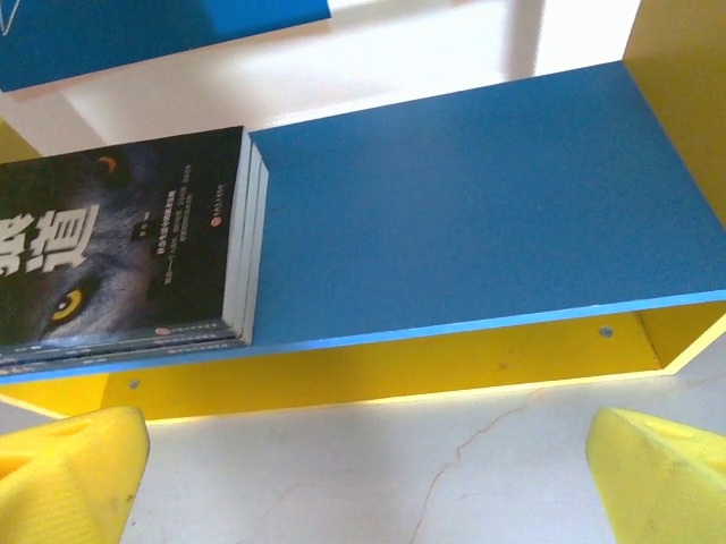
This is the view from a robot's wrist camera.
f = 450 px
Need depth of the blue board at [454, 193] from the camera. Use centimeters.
It's about 29.2 cm away.
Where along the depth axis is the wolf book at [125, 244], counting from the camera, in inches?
Estimated at 10.8 in.
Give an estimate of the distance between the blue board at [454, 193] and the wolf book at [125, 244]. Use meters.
Somewhere around 0.210 m.
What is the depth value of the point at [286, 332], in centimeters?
It's roughly 26.7 cm from the lens.
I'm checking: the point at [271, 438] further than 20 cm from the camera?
yes
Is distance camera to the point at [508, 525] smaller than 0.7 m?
yes
